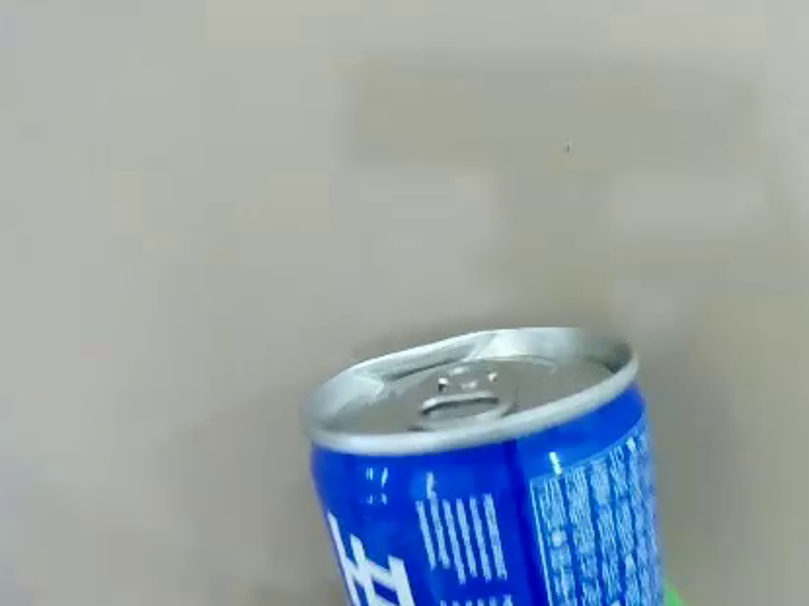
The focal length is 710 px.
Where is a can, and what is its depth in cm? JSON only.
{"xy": [482, 472], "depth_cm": 9.2}
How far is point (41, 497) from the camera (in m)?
0.14
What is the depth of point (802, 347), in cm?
13.5
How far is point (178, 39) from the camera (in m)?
0.12
